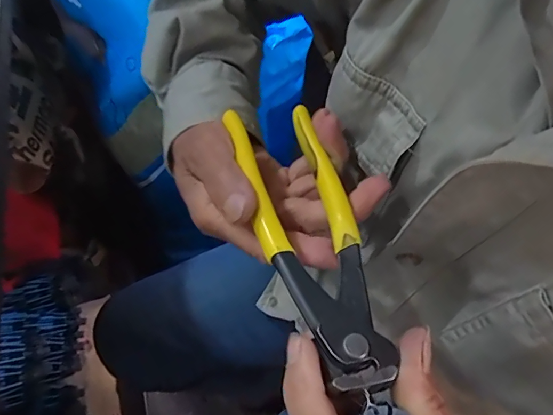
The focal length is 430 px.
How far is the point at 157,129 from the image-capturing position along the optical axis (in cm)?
63.7

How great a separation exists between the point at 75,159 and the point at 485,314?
41.35 inches

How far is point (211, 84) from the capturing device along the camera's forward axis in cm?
27.2

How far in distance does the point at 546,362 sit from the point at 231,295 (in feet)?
1.133

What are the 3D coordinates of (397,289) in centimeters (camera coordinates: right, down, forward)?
(7.4, 5.0, 26.3)

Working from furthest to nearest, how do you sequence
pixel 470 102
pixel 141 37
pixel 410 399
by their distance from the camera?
pixel 141 37 > pixel 470 102 > pixel 410 399

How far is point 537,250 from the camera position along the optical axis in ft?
0.584

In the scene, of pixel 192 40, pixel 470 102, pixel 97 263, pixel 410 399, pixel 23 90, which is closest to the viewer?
pixel 410 399

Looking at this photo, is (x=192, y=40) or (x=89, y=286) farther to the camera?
(x=89, y=286)

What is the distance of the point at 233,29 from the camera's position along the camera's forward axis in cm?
29.3

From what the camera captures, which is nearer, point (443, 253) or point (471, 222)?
point (471, 222)

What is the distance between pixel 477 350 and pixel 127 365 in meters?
0.384

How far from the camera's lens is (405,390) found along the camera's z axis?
0.153 m

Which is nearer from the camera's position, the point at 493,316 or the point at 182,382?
the point at 493,316

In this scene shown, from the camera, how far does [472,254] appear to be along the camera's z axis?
0.205m

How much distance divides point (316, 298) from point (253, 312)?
0.320m

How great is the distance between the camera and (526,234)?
178mm

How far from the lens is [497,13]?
16.6cm

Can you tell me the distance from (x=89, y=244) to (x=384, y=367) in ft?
2.832

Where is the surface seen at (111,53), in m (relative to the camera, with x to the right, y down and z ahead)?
(-0.217, -0.202, 0.562)

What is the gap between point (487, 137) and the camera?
6.74 inches

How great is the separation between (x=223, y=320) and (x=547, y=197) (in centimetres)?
38.6

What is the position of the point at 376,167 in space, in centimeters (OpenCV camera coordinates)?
(5.6, -2.3, 24.0)
